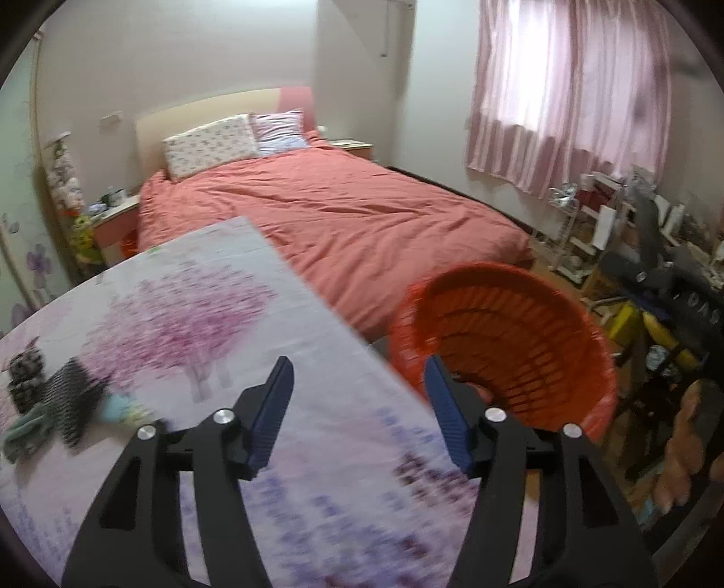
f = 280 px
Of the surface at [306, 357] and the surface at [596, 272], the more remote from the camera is the surface at [596, 272].
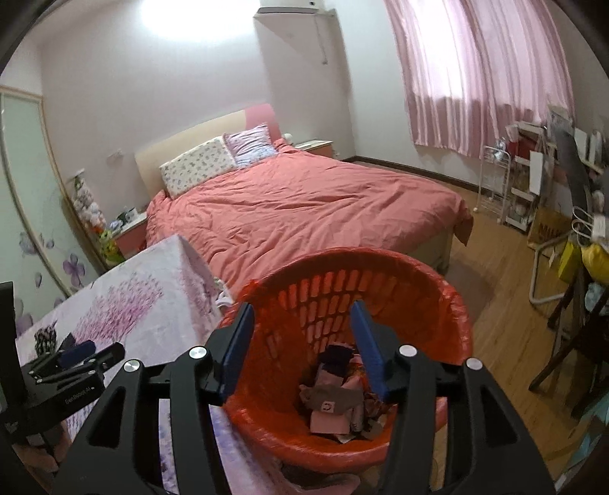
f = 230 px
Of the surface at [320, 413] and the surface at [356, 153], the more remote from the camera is the surface at [356, 153].
